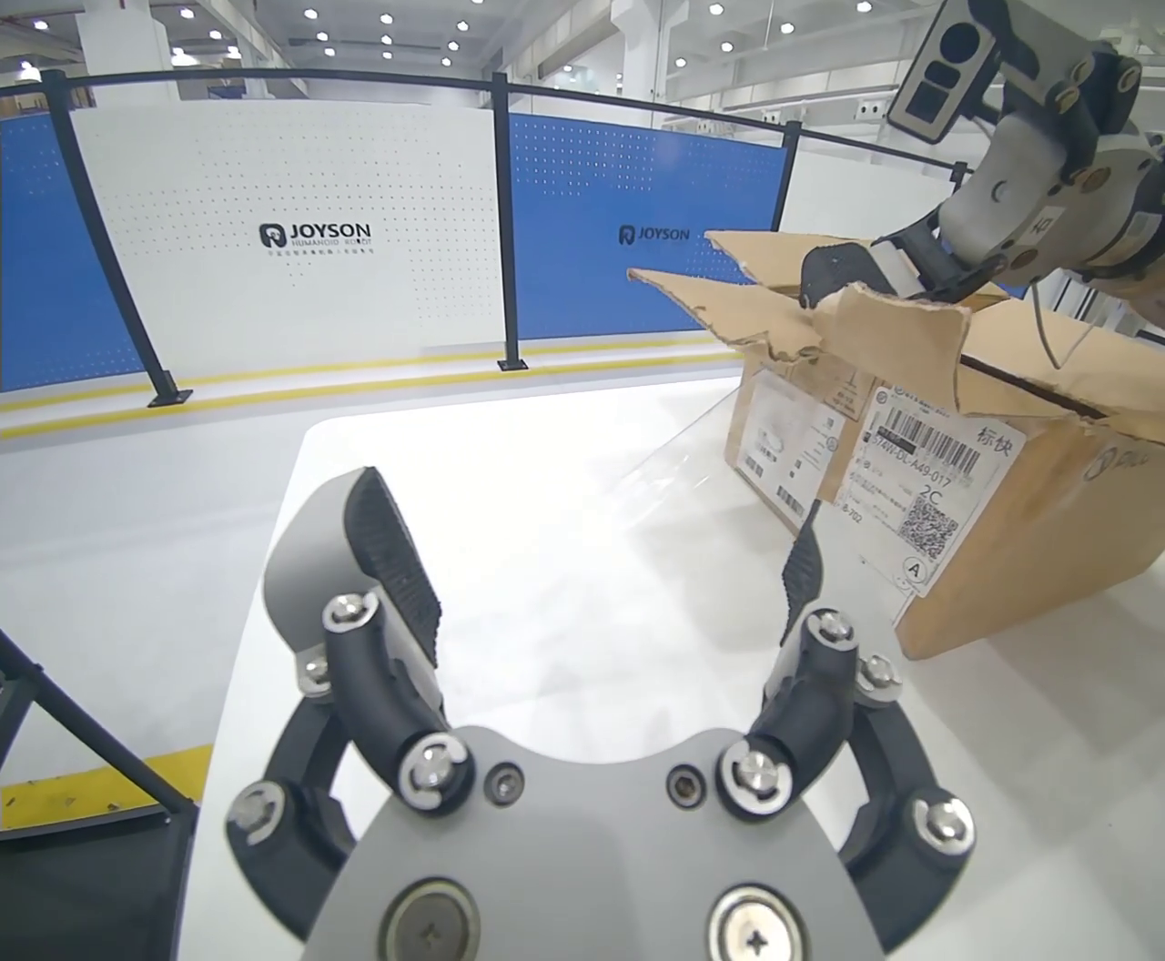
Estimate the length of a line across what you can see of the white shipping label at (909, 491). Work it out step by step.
Real size ≈ 7.8 cm
Opposite edges: (847, 469), (977, 516)
Apparent size = √((977 - 847)² + (516 - 469)²) = 138 px
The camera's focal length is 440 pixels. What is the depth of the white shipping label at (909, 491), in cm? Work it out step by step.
Depth = focal length · real size / apparent size = 440 · 7.8 / 138 = 24.9 cm
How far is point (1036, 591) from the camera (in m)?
0.247
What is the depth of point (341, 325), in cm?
191.5
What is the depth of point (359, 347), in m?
1.992
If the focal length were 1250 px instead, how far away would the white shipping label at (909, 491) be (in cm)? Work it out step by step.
Depth = focal length · real size / apparent size = 1250 · 7.8 / 138 = 70.7 cm
